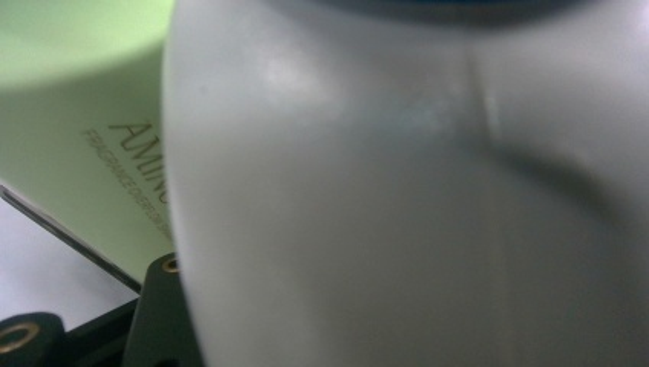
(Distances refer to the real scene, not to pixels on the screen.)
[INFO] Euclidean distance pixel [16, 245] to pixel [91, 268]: 61 millimetres
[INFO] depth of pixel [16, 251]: 233 millimetres
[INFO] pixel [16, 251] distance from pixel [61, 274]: 42 millimetres
